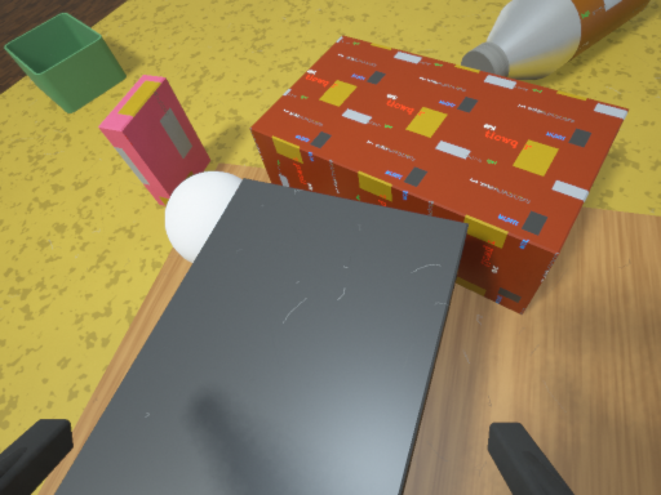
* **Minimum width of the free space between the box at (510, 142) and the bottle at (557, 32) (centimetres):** 3.7
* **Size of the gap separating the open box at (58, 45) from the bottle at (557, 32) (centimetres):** 30.0
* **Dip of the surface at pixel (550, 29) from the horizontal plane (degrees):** 50
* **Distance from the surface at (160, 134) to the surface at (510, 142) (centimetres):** 20.2
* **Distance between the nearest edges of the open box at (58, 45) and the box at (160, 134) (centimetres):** 14.0
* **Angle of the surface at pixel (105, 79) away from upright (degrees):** 0
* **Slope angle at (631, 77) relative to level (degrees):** 0
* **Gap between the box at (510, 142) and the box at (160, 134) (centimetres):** 6.5
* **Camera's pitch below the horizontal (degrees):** 57
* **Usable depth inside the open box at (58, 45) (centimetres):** 3.8
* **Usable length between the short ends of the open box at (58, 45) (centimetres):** 7.7
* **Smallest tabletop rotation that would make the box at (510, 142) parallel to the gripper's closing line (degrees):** 34
